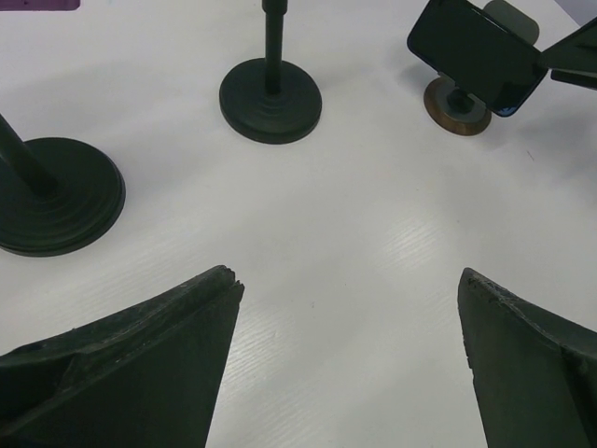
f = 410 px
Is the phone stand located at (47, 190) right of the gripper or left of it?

Left, judging by the image.

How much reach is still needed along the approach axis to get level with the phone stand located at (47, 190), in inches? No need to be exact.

6 in along the approach axis.

